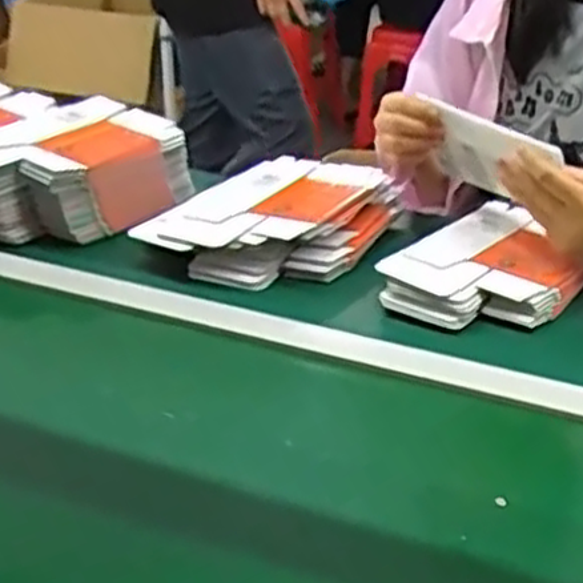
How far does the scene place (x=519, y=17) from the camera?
0.987 metres

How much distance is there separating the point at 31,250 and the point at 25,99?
252 millimetres

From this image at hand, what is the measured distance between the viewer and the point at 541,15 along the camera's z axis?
97.0 cm

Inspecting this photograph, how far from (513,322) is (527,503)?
0.783 feet

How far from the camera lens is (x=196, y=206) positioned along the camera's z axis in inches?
37.90

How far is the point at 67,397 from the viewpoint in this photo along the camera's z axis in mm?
908

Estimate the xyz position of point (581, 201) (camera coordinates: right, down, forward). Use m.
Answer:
(0.245, -0.075, 0.746)

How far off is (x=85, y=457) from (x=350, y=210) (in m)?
0.400

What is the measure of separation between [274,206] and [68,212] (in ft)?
0.703

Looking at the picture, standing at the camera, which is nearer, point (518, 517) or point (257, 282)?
point (518, 517)

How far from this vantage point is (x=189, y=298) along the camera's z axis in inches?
33.17

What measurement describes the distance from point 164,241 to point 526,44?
0.448 meters

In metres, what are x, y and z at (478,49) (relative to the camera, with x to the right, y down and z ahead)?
(0.209, -0.262, 1.013)

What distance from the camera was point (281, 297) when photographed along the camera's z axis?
0.864 meters

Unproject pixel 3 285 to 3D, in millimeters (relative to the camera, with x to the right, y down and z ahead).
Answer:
(-281, -1, 918)

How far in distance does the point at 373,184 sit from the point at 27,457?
1.574 ft

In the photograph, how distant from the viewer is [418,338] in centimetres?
77.1

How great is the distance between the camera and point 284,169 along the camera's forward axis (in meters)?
1.028

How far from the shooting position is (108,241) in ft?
3.098
